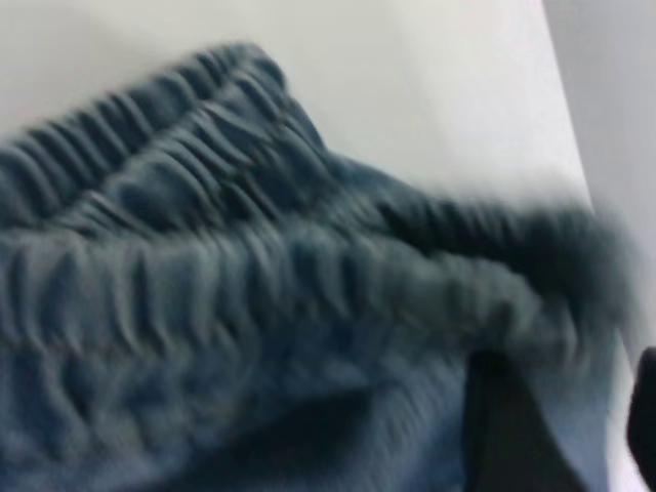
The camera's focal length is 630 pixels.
Under 30cm from the camera, the surface at <487, 343>? (Y/N) Answer: Y
How far apart, point to point, are the surface at <591, 343> and the surface at <478, 345>? In centimeters, please. Round it. Number only. Answer: 2
How far is the surface at <506, 454> from the surface at <487, 343>? In centimeters, please. Round it. Number only. Answer: 3
Quick sanity check: the surface at <591, 343> more than 9cm out from the camera? (Y/N) Answer: Y
Which object, the surface at <478, 345> or the surface at <506, 454>, has more distance to the camera? Answer: surface at <478, 345>
